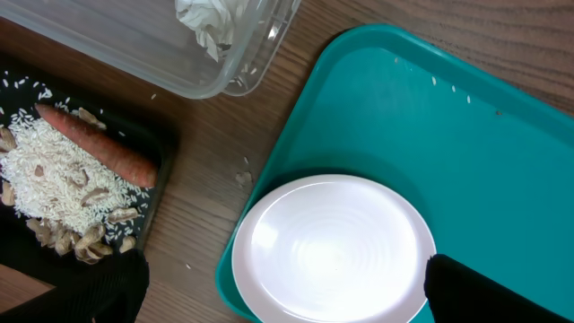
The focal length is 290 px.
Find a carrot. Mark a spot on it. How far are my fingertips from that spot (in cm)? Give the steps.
Where the fingertips would meet: pixel (285, 265), depth ~ 9.5 cm
Carrot: pixel (99, 148), depth ~ 25.6 cm
Ahead = object depth - fingertip depth = 25.6 - 9.5 = 16.1 cm
Right of the fingertips ~ -16.7 cm
Down from the fingertips ~ -4.6 cm
Total distance = sqrt(ahead**2 + right**2 + down**2) = sqrt(16.1**2 + (-16.7)**2 + (-4.6)**2) = 23.6 cm
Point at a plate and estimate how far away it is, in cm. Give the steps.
Location: (332, 247)
Edge pixels: (232, 248), (435, 248)
Apparent size = 435 - 232 = 203 px
Physical size ~ 19.0 cm
Depth = focal length * physical size / apparent size = 290 * 19.0 / 203 = 27.1 cm
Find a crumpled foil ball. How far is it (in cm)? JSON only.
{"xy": [208, 22], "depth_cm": 20.0}
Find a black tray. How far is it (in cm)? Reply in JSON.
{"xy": [163, 170], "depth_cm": 26.3}
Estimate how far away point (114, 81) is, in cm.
26.3
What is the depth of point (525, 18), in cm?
22.2
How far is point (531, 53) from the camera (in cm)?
22.8
